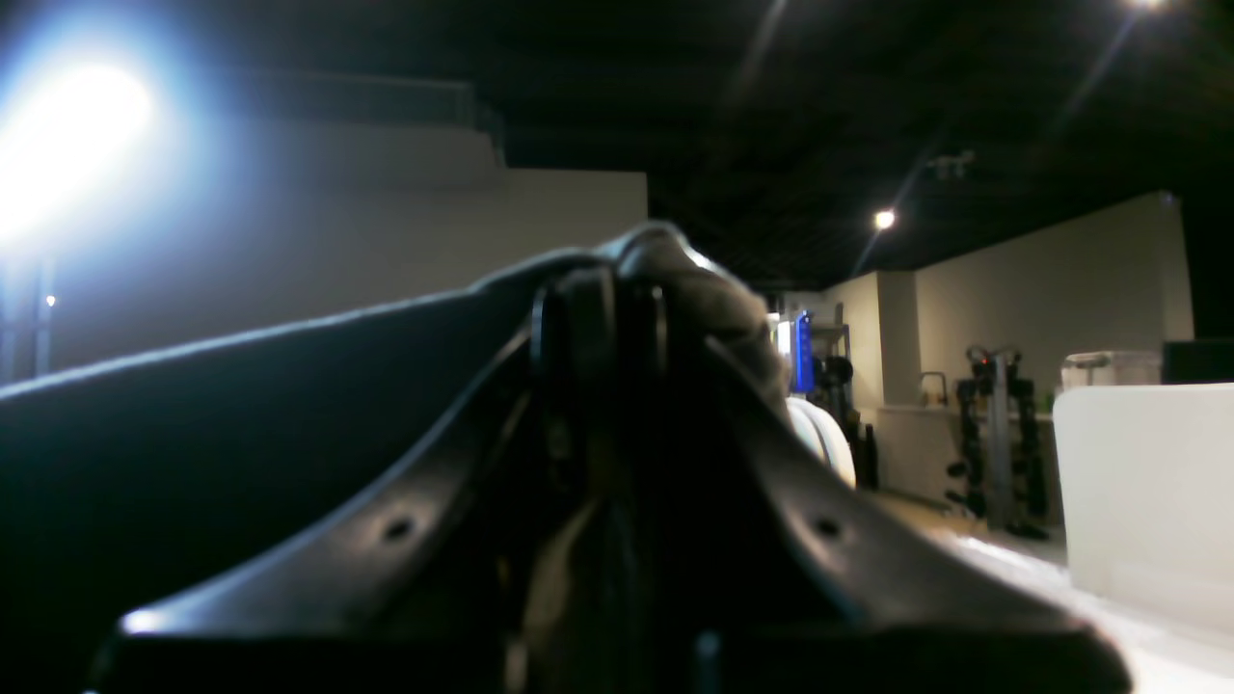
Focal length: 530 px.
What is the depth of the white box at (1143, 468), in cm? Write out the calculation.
Actual size ≈ 45.7 cm
Edge pixels: (1143, 386), (1143, 609)
Size in the image = 609 − 386 = 223 px
Distance from the camera = focal length × actual size ÷ size in the image = 530 × 45.7 ÷ 223 = 108.6 cm
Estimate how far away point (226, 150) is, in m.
3.282
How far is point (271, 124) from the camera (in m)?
3.290
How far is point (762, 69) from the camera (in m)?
3.276
